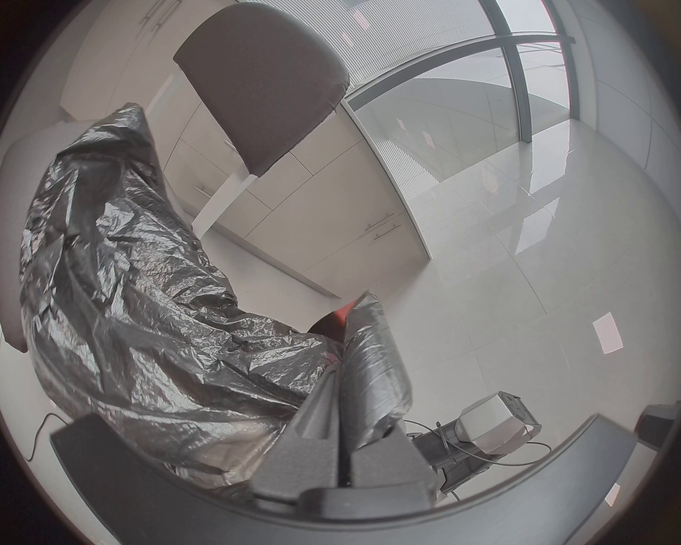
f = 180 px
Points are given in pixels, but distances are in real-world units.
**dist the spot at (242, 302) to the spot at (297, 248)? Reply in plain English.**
The distance from the spot at (242, 302) to the spot at (297, 248) is 37.1 cm.

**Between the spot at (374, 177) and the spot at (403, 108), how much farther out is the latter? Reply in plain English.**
Taking the spot at (374, 177) as the reference, the spot at (403, 108) is farther away by 15.2 cm.

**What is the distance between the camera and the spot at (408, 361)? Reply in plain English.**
The camera is separated from the spot at (408, 361) by 87.3 cm.

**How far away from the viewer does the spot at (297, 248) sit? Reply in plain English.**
Relative to the camera, the spot at (297, 248) sits at a depth of 90.3 cm.

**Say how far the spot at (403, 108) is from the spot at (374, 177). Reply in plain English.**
From the spot at (403, 108) to the spot at (374, 177) it is 63.8 cm.

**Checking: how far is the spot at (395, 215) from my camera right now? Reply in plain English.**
The camera sees the spot at (395, 215) at a depth of 79.5 cm.

